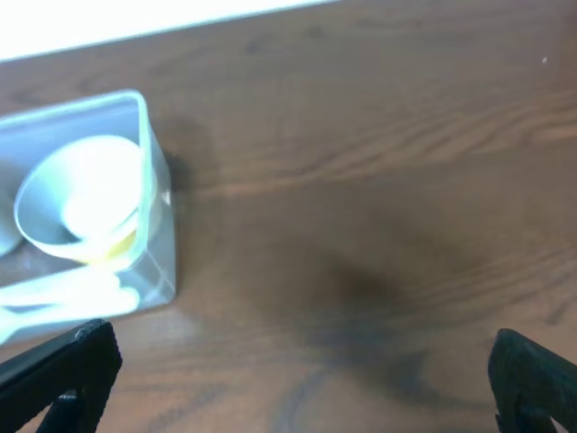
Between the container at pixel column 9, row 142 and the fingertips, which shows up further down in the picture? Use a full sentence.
The fingertips are further down in the picture.

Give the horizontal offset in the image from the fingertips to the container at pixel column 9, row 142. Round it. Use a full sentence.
The side offset from the fingertips to the container works out to 27 cm left.

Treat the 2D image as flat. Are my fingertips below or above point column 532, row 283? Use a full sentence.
The fingertips appear below point column 532, row 283 in the 2D image.

